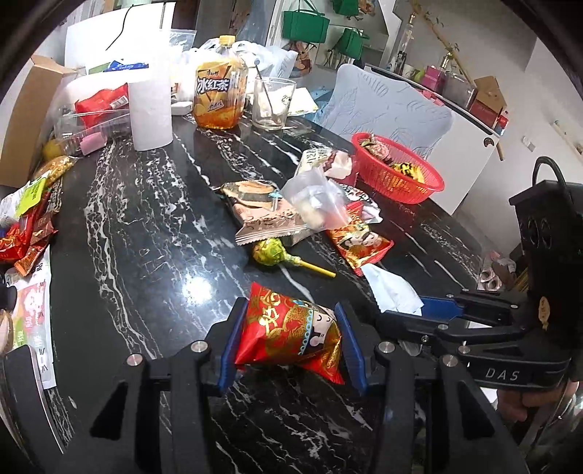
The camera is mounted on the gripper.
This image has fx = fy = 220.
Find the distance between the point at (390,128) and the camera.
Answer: 0.597 metres from the camera.
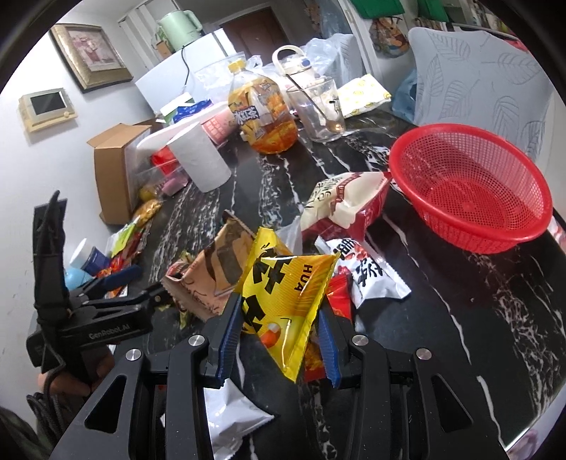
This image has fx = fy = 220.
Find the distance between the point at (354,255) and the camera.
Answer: 0.160 metres from the camera.
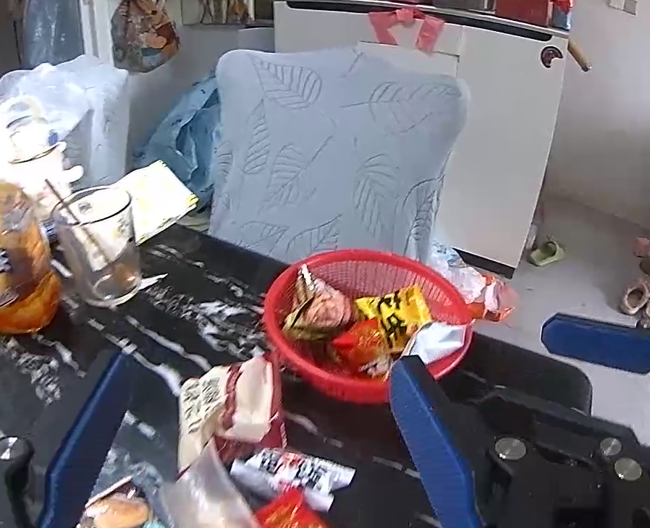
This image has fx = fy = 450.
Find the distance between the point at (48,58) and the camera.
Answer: 1.700 metres from the camera.
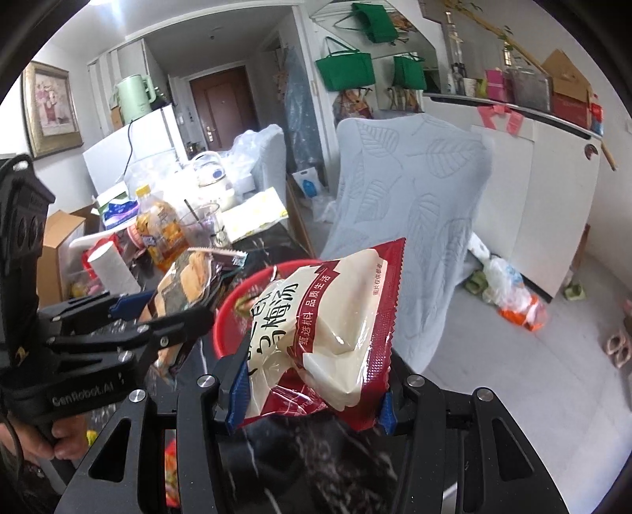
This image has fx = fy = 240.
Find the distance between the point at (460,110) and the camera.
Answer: 0.982 metres from the camera.
